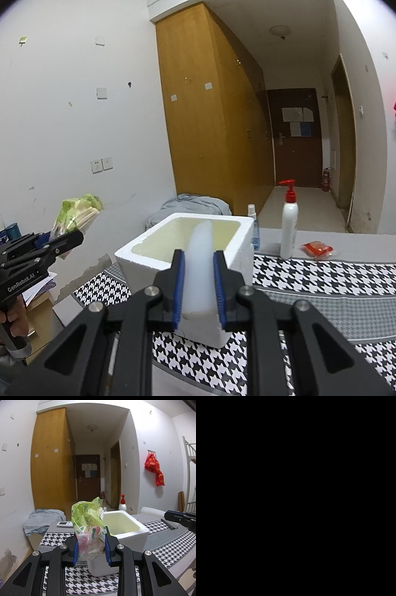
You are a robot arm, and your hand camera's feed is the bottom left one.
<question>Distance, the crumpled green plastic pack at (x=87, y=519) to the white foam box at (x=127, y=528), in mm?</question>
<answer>As the crow flies, the crumpled green plastic pack at (x=87, y=519) to the white foam box at (x=127, y=528) is 248 millimeters.</answer>
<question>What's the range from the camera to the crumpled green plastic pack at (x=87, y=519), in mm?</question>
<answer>The camera is separated from the crumpled green plastic pack at (x=87, y=519) by 106 millimeters.</answer>
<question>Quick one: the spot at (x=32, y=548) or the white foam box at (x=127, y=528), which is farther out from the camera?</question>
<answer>Looking at the white foam box at (x=127, y=528) and the spot at (x=32, y=548), the one further back is the spot at (x=32, y=548).</answer>
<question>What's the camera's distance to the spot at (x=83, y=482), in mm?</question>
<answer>From the viewpoint of this photo, the spot at (x=83, y=482) is 3949 millimeters away.</answer>
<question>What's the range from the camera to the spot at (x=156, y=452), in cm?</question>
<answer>From the lens, the spot at (x=156, y=452) is about 140.0 centimeters away.</answer>
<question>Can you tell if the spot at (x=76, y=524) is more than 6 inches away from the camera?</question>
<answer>no</answer>
